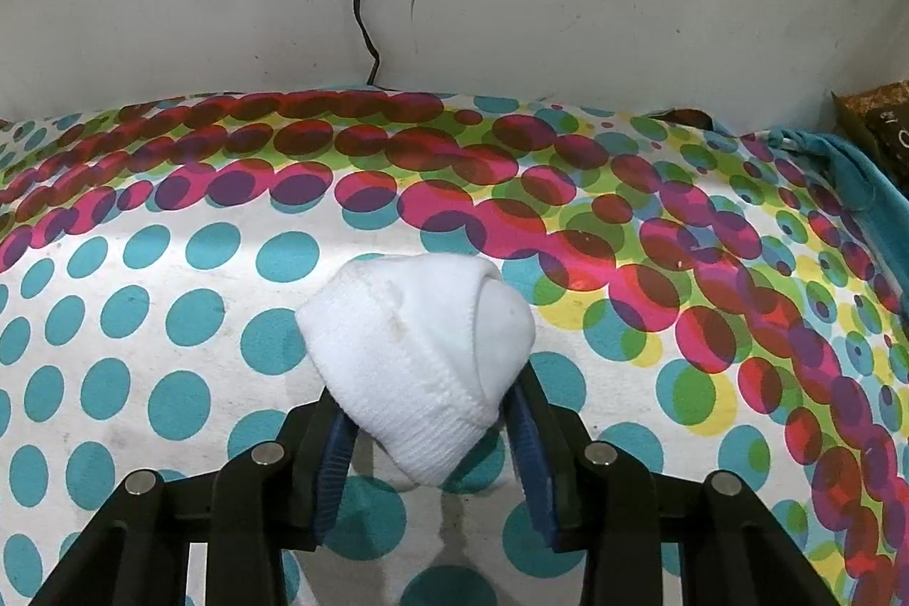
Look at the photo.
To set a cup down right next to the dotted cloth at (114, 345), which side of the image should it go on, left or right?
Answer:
Left
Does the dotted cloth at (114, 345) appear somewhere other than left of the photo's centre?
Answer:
No
